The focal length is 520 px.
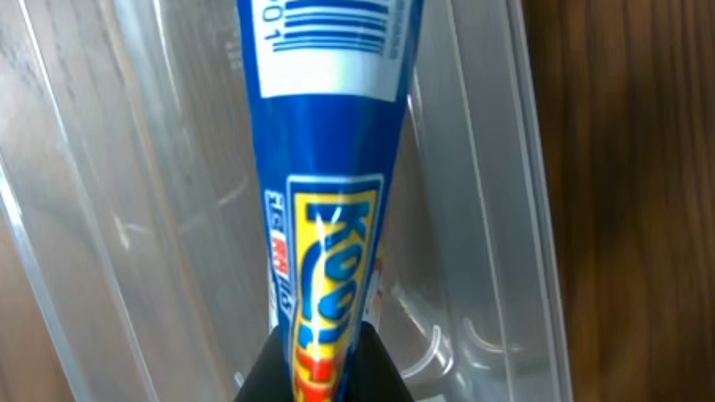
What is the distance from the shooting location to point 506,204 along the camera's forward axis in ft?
0.793

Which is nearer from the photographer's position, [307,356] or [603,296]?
[307,356]

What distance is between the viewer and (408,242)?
0.241m

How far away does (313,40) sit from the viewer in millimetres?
64

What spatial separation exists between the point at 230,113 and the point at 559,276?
0.566 feet

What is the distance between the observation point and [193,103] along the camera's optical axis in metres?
0.214

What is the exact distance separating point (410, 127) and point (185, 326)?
0.139 m

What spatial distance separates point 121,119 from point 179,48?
0.130 ft

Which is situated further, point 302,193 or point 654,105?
point 654,105

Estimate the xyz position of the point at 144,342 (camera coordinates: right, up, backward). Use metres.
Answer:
(-0.101, -0.067, -0.239)

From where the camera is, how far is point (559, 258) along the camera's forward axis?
252mm

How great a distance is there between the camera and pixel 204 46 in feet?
0.684

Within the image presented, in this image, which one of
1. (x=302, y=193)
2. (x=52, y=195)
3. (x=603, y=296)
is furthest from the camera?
(x=603, y=296)

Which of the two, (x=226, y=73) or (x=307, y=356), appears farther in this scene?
(x=226, y=73)

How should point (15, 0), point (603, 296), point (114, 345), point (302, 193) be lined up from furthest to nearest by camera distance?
point (603, 296)
point (114, 345)
point (15, 0)
point (302, 193)

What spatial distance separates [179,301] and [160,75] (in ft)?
0.338

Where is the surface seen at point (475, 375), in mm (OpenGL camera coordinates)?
(58, -87, -263)

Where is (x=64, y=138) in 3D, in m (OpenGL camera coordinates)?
(-0.126, 0.027, -0.211)

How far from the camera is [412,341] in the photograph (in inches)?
10.01

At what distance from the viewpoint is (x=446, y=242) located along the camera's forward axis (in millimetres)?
243

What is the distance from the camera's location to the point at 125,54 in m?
0.205

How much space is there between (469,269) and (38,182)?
0.651 feet

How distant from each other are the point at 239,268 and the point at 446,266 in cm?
9.7
